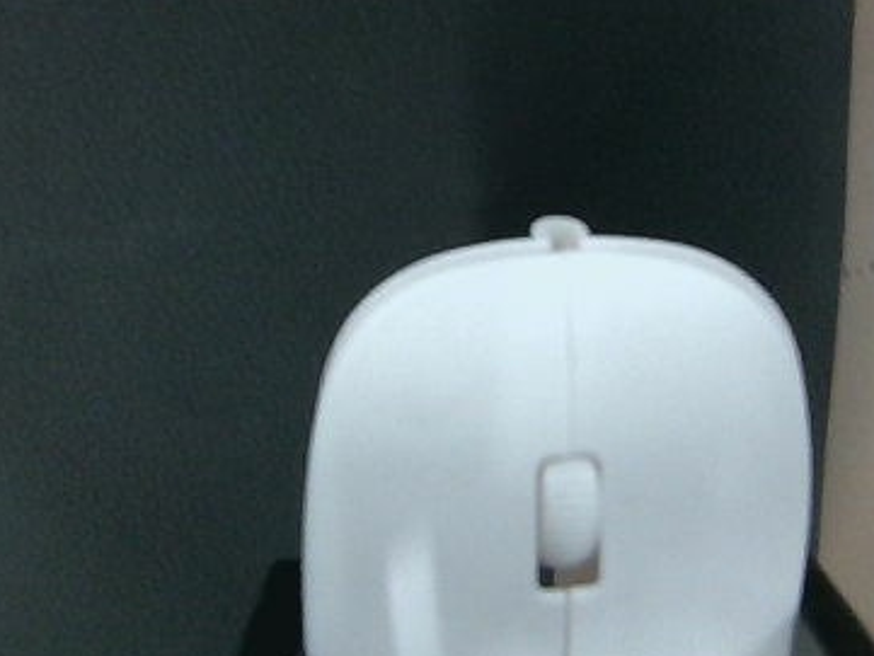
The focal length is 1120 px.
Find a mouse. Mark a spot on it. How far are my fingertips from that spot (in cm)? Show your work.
Where the fingertips would meet: pixel (540, 619), depth ~ 16.0 cm
Mouse: pixel (560, 458), depth ~ 11.8 cm
Forward = object depth - fingertip depth = 11.8 - 16.0 = -4.2 cm
Right of the fingertips ~ -0.1 cm
Down from the fingertips ~ -3.2 cm
Straight-line distance = sqrt(forward**2 + right**2 + down**2) = sqrt((-4.2)**2 + (-0.1)**2 + (-3.2)**2) = 5.3 cm
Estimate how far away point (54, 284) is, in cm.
18.8
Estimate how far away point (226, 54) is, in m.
0.180
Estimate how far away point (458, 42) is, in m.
0.182
